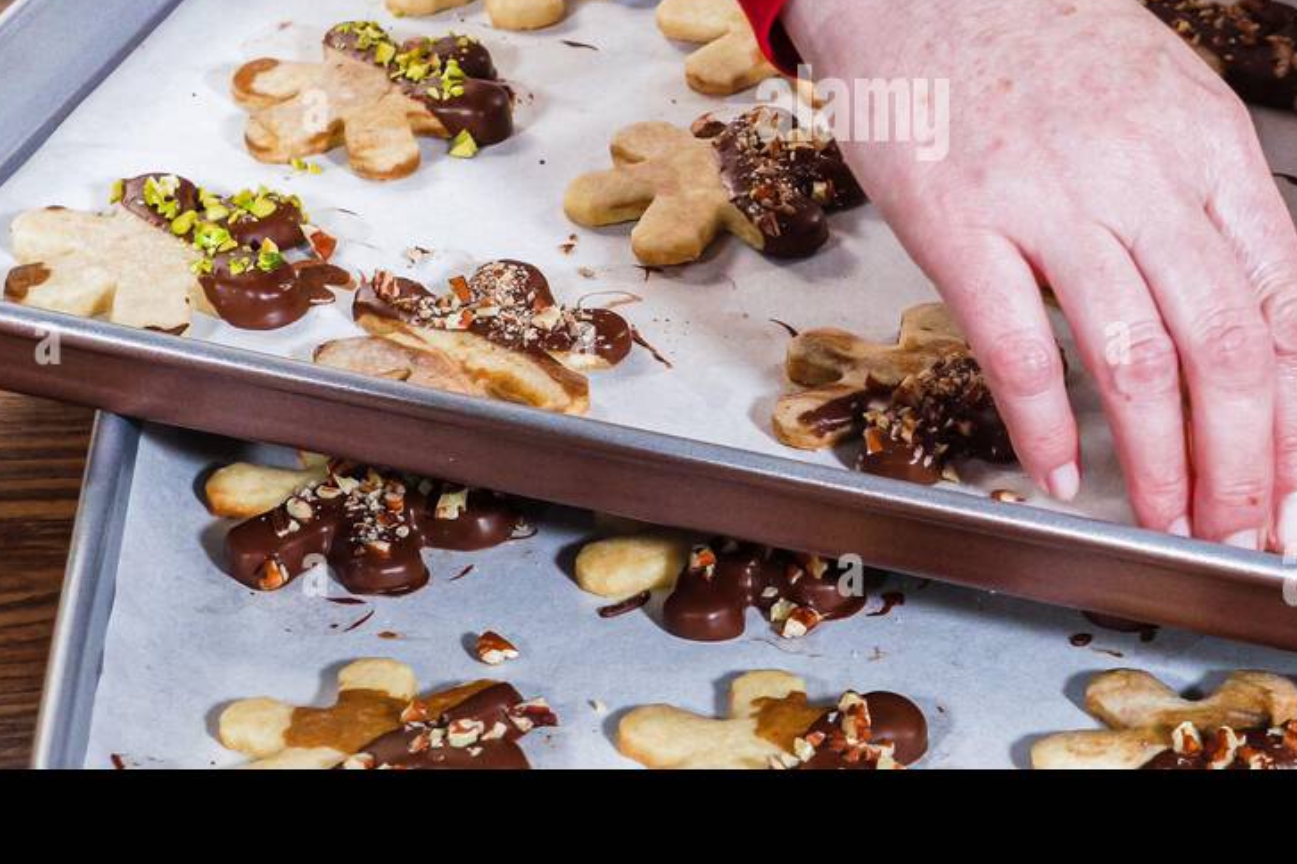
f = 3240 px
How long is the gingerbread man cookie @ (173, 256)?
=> 80 mm
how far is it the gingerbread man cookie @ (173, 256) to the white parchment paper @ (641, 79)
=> 145 mm
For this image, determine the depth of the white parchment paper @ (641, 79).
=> 867 mm
